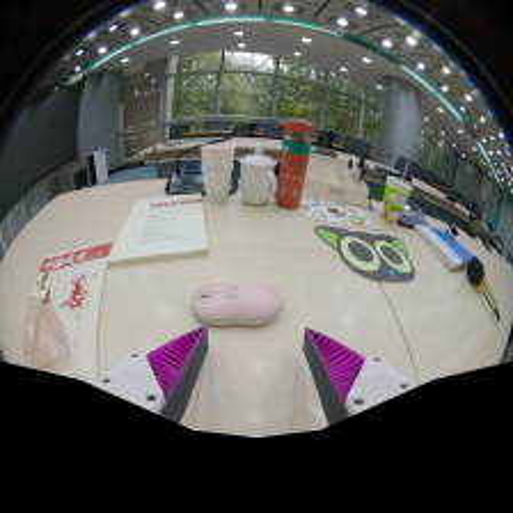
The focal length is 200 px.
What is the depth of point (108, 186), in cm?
59.4
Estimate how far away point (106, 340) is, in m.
0.17
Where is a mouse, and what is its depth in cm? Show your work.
Position in the image: (237, 301)
Endpoints: (191, 302), (282, 302)
Apparent size = 282 - 191 = 91 px
Real size: about 10.4 cm
Distance = focal length * real size / apparent size = 200 * 10.4 / 91 = 22.9 cm
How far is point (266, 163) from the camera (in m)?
0.41
